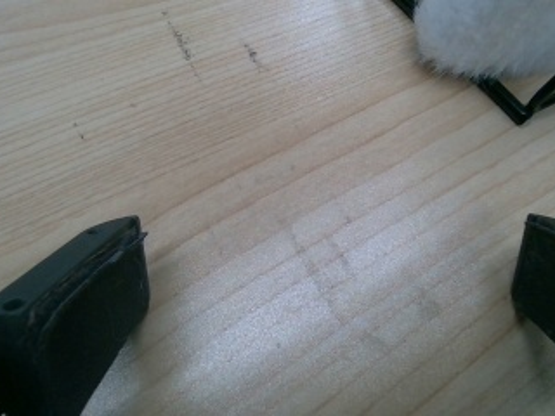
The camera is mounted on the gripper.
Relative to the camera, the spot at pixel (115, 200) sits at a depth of 4.3in.
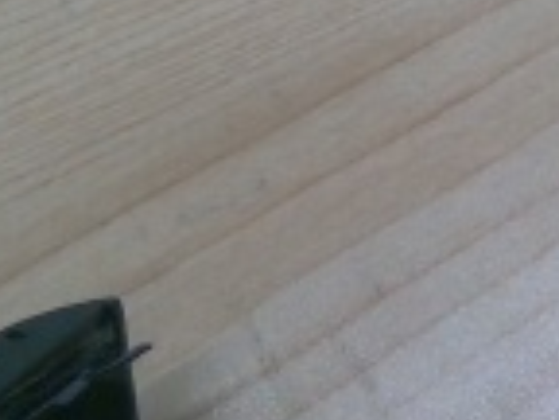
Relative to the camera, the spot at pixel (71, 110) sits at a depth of 5.1in.
